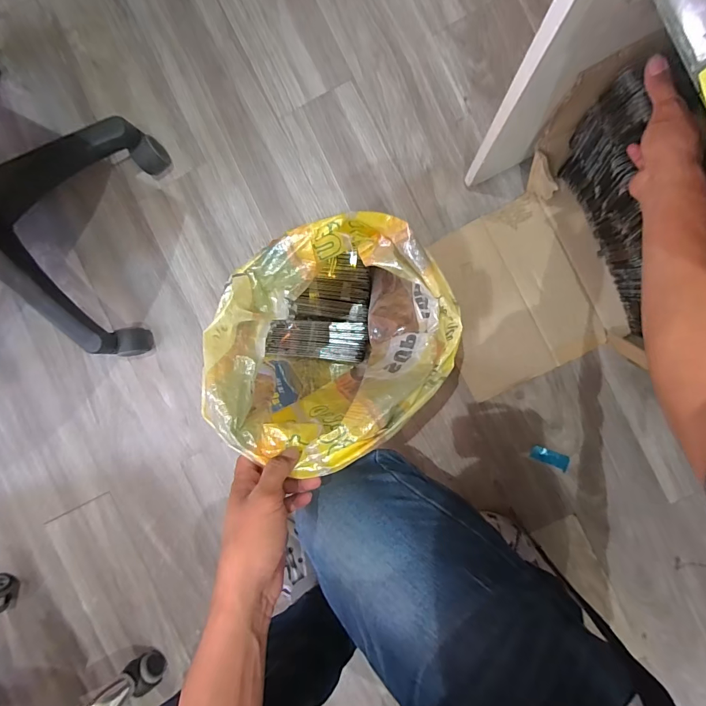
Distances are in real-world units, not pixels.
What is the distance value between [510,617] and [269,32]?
905 mm

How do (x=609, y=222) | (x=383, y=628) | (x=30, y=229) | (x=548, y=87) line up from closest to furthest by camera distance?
(x=383, y=628) → (x=548, y=87) → (x=609, y=222) → (x=30, y=229)

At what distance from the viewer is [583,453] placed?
0.668 m

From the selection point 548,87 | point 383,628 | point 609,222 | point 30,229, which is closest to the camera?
point 383,628

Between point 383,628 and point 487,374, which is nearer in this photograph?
point 383,628

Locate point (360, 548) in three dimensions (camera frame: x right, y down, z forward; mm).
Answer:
(9, 215, 415)

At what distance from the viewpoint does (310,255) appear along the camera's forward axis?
0.419 meters

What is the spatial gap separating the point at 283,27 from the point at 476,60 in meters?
0.339

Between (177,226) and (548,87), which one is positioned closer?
(548,87)

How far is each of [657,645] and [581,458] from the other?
13.30 inches

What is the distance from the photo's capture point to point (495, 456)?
2.245ft

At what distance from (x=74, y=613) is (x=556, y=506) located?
0.926m

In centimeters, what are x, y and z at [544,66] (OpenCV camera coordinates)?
(18.3, -27.5, 36.3)

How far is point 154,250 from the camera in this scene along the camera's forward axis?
2.364 ft

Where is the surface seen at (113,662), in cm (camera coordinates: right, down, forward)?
(-44.7, 57.7, 70.6)

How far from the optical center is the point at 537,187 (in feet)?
2.013

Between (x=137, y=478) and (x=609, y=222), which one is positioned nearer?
(x=609, y=222)

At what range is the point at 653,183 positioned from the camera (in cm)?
39.9

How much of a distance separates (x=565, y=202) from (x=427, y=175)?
0.779 ft

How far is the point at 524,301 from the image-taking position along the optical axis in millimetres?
653

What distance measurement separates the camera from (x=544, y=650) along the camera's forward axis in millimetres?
340

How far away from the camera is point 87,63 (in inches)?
26.31

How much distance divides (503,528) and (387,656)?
355 mm
